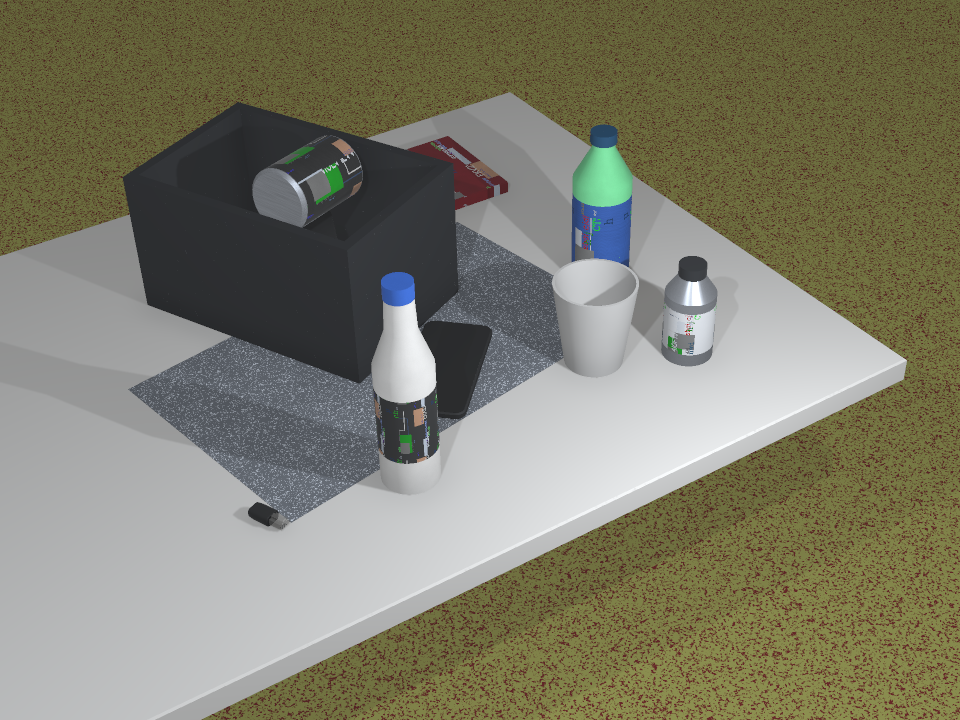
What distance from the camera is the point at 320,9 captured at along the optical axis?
4.050 metres

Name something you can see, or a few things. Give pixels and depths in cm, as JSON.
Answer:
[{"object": "cup", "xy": [594, 326], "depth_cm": 153.2}]

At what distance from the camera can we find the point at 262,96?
3.645 meters

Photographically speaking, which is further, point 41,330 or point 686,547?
point 686,547

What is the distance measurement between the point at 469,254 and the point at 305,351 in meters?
0.276

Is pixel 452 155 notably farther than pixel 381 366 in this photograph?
Yes

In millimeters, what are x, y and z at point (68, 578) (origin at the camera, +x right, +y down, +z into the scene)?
(-379, 201, 1365)

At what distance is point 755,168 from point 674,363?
180.6 cm

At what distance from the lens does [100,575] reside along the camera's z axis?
136.7 cm

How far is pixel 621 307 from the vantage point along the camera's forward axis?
1523 mm

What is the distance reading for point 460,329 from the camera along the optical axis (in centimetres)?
164.6

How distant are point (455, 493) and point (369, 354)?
21.8 cm

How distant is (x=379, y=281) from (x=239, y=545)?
0.328 m

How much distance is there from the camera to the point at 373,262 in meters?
1.535

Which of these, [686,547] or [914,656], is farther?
[686,547]

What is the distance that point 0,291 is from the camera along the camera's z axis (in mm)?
1744

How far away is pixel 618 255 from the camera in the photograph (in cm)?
169.2

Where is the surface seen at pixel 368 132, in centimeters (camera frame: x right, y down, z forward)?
(-26.3, -53.6, 348.4)
